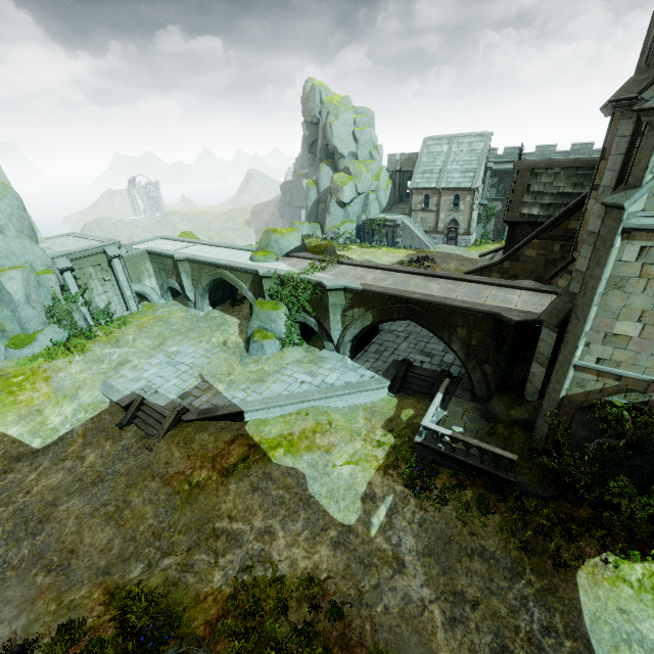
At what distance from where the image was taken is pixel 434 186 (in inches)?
1697

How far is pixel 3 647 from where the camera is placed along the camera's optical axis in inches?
346

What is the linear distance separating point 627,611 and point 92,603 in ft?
55.0

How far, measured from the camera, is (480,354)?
50.8ft

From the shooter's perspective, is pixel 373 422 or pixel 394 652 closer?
pixel 394 652

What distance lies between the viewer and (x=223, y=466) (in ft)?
49.4

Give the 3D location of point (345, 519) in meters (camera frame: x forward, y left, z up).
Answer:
(12.96, -0.75, -7.63)

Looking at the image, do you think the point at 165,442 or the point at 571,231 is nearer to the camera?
the point at 165,442

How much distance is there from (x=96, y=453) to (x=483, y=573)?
57.5ft

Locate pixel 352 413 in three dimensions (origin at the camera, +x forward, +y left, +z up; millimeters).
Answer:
(17688, -1354, -4671)

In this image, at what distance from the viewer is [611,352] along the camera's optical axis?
10383mm

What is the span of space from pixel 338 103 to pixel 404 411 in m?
48.0

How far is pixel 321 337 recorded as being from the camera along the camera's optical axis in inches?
821

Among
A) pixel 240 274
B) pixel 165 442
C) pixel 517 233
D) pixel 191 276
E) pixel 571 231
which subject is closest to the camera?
pixel 165 442

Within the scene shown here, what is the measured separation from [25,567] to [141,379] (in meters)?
9.68

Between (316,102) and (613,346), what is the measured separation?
55.8 m

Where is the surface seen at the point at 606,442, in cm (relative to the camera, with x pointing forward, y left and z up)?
(1071, -915, -380)

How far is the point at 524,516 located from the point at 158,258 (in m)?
30.0

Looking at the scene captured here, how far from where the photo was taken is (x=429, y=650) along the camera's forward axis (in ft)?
31.2

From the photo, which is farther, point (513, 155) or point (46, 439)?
point (513, 155)

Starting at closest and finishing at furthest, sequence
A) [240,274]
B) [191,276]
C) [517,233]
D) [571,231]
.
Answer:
[571,231] < [517,233] < [240,274] < [191,276]

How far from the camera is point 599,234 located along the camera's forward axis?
943cm

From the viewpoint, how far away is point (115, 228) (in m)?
73.8
